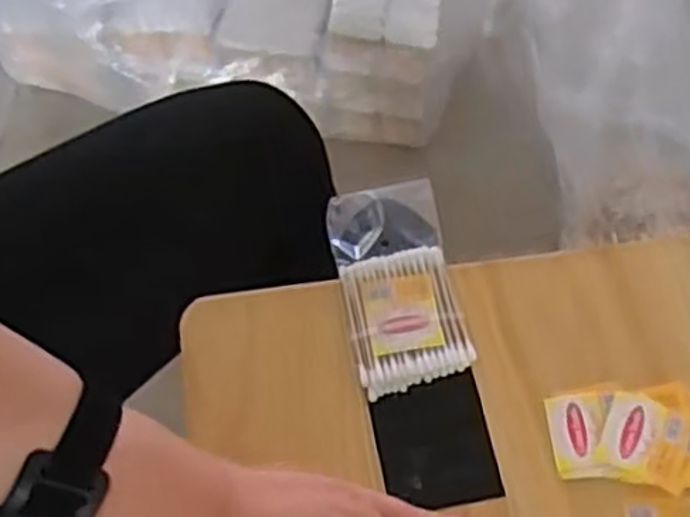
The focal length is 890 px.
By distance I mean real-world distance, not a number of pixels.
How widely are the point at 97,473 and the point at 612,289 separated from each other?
0.982ft

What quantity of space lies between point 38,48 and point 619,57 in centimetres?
65.0

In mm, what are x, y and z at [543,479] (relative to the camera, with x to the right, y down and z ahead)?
(106, 119, 470)

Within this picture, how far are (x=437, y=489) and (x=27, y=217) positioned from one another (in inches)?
11.95

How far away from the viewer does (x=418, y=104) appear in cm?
105.8

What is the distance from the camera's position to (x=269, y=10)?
1.045m

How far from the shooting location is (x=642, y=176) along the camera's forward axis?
0.985 metres

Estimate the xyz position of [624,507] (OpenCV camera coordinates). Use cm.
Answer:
(14.7, 13.2, 46.0)

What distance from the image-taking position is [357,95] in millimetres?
1010

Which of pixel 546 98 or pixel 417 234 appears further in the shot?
pixel 546 98

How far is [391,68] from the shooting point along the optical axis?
0.965 meters

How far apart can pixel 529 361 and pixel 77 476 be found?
0.816 feet

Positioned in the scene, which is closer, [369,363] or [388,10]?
[369,363]

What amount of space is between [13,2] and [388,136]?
44.8cm

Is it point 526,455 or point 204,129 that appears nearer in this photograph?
point 526,455

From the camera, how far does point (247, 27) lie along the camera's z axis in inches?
41.20

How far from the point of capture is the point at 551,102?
101.4cm

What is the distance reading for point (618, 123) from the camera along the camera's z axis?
968 mm

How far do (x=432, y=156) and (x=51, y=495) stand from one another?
82.8 cm

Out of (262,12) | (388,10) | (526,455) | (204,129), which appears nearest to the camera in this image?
(526,455)

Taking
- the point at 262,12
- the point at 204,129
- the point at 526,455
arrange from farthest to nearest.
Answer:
the point at 262,12
the point at 204,129
the point at 526,455

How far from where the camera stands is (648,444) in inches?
18.17

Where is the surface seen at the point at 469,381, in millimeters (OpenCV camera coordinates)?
(69, 68, 487)
